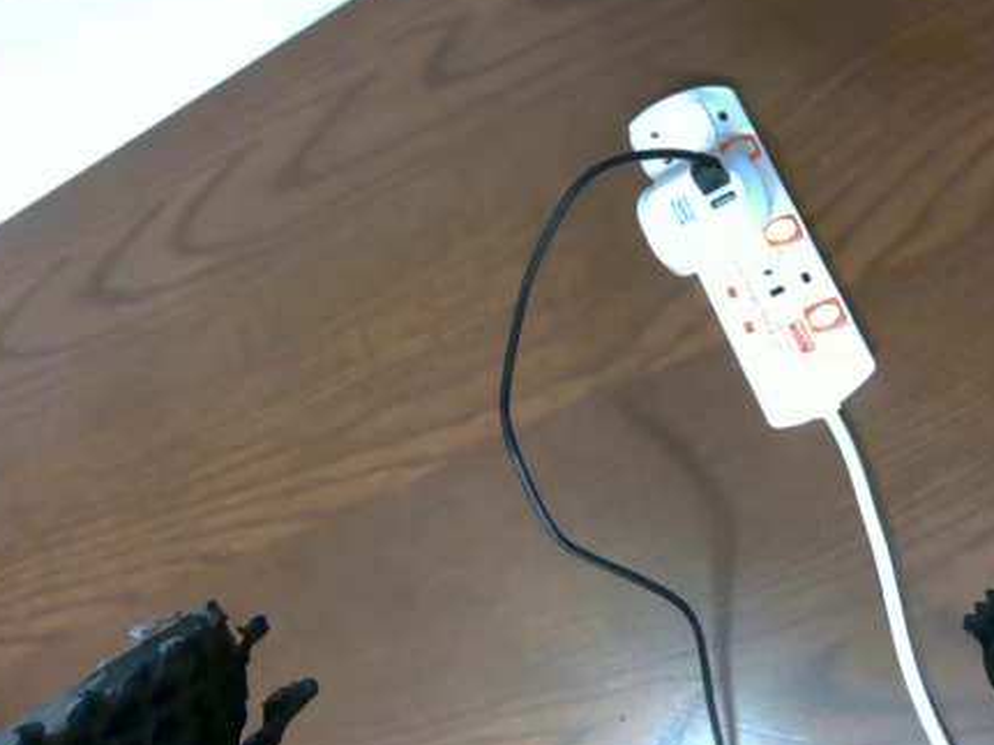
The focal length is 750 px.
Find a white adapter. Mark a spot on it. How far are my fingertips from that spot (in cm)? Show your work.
Where the fingertips would meet: at (586, 651), depth ≈ 9.5 cm
White adapter: at (725, 229), depth ≈ 40.0 cm
Ahead = object depth - fingertip depth = 40.0 - 9.5 = 30.5 cm
Right of the fingertips ≈ 7.3 cm
Down from the fingertips ≈ -11.3 cm
Distance = sqrt(ahead^2 + right^2 + down^2) = sqrt(30.5^2 + 7.3^2 + (-11.3)^2) = 33.3 cm
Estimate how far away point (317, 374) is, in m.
0.528
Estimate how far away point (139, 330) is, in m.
0.578
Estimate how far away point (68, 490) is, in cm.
58.1
